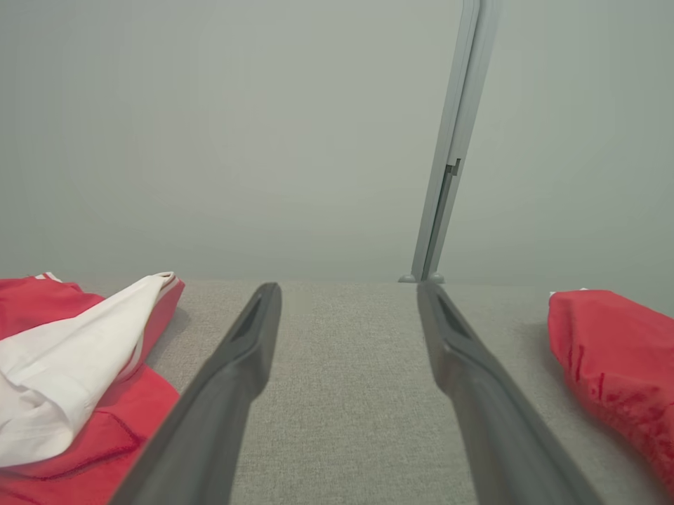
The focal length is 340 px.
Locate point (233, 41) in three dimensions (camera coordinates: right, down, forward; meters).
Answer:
(-0.164, -0.336, 0.563)

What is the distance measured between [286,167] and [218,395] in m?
0.607

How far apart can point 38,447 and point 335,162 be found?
566mm

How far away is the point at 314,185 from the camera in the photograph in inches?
26.02

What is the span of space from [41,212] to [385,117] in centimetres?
63.6

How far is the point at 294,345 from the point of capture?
30.2 cm

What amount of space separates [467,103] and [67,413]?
70.6cm

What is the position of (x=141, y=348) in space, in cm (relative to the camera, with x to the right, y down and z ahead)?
(-14.2, 7.0, 25.3)

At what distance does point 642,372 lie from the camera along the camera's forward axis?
24.0cm

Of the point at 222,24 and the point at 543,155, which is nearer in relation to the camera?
the point at 222,24

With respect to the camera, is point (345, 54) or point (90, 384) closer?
point (90, 384)

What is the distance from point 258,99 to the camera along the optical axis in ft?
1.962

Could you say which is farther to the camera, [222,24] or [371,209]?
[371,209]

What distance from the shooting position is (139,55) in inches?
21.85

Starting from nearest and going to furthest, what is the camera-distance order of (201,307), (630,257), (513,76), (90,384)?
1. (90,384)
2. (201,307)
3. (513,76)
4. (630,257)

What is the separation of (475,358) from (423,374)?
0.736ft

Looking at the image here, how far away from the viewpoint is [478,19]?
596mm

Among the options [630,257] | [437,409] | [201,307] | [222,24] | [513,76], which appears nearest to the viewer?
[437,409]

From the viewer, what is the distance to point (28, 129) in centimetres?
57.5

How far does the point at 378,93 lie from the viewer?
2.016 ft

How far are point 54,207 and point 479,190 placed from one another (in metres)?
0.802

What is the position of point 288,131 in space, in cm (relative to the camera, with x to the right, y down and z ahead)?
(-8.4, -21.3, 62.2)

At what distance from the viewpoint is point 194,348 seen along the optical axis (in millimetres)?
290
